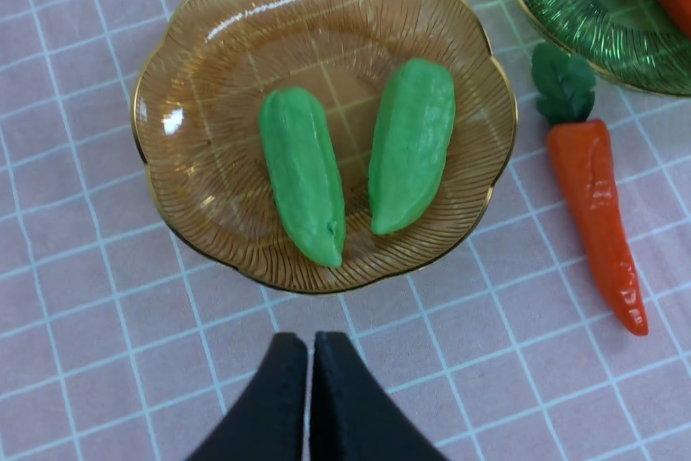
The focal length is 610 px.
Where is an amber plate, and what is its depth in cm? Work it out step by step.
Location: (164, 177)
Opposite edges: (134, 134), (515, 134)
Size in the image = 515 - 134 = 381 px
Real size ≈ 24.5 cm
Distance = focal length * real size / size in the image = 610 * 24.5 / 381 = 39.2 cm
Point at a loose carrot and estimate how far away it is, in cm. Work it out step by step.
Location: (593, 204)
Opposite edges: (557, 49), (619, 320)
Size in the image = sqrt((619 - 557)^2 + (320 - 49)^2) = 278 px
Real size ≈ 18.0 cm
Distance = focal length * real size / size in the image = 610 * 18.0 / 278 = 39.5 cm
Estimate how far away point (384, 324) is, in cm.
39.6
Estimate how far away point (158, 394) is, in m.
0.39
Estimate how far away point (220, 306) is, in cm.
40.5
